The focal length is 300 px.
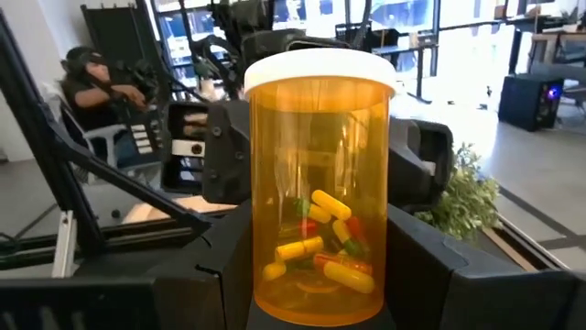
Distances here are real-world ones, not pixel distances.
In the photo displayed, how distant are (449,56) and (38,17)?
4562mm

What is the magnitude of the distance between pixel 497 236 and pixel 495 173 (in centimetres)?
217.3

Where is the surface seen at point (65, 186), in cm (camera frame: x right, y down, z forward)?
(-39.2, 3.7, 51.1)

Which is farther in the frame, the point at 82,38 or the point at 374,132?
the point at 82,38

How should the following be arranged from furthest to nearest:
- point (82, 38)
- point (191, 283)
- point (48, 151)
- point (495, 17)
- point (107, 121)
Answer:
point (82, 38)
point (495, 17)
point (107, 121)
point (48, 151)
point (191, 283)

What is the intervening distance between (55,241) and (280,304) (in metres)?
0.73

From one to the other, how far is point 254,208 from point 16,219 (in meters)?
3.31

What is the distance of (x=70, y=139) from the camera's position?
1.666ft

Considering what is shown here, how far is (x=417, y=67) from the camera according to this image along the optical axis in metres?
3.64

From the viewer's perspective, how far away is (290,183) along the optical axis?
79 mm

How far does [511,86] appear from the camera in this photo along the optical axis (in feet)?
10.09

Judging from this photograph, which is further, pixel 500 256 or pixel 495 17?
pixel 495 17

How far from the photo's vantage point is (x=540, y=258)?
1.386 ft

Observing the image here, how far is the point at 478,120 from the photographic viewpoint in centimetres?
342.9

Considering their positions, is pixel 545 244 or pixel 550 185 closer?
pixel 545 244

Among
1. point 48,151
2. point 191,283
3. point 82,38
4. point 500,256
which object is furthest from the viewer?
point 82,38

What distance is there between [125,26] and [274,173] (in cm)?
420.4

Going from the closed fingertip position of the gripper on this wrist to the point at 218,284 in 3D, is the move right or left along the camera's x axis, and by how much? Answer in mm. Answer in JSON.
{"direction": "left", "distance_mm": 26}

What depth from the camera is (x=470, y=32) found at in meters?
3.47

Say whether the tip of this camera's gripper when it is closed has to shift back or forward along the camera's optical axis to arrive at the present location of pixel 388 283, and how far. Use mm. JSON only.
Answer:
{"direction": "back", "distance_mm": 23}

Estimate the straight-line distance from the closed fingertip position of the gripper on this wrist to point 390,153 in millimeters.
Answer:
49

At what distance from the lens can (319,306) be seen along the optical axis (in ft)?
0.25

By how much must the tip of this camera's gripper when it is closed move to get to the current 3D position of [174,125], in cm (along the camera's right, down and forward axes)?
(-8.2, -4.3, 7.1)

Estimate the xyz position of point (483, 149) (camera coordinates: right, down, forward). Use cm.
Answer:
(175.0, -13.7, 269.8)

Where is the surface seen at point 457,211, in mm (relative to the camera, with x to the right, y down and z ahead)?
(183, 51, 327)

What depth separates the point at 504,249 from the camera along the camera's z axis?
0.46m

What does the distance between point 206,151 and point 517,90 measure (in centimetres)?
375.4
